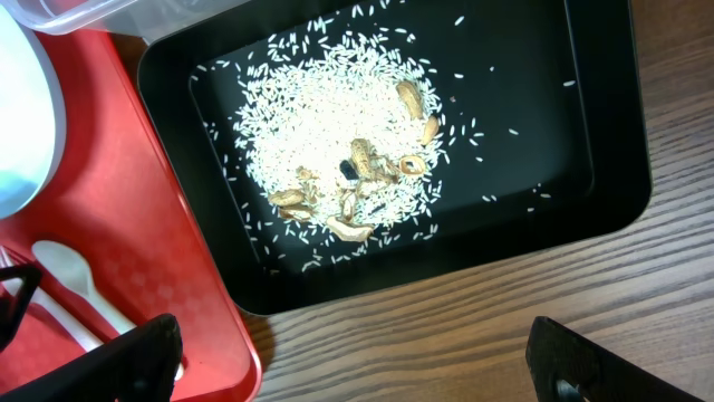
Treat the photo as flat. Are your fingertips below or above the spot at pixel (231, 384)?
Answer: above
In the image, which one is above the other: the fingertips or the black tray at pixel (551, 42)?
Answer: the black tray at pixel (551, 42)
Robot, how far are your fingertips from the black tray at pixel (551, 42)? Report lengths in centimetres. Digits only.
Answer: 22.0
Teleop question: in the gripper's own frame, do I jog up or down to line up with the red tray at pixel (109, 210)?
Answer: down
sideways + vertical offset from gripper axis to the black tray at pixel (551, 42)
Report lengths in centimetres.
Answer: 12.1 to the right, 6.8 up
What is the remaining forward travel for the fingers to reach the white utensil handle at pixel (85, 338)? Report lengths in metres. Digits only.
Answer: 0.158
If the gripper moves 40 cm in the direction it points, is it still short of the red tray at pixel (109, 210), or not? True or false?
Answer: false
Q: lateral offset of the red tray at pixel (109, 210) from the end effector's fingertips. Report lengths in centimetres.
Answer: 19.3 to the left
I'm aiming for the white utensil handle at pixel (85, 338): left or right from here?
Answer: left
